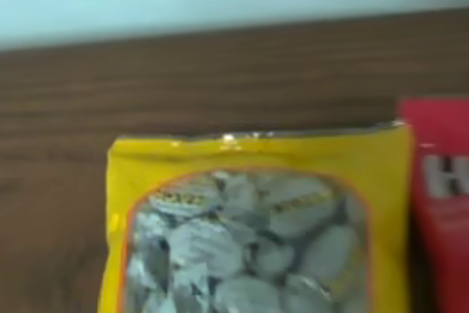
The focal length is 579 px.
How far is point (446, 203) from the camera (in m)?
0.192
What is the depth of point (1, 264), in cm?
21.6
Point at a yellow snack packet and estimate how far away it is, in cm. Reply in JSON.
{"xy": [252, 305], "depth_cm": 17.8}
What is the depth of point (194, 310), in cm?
18.1
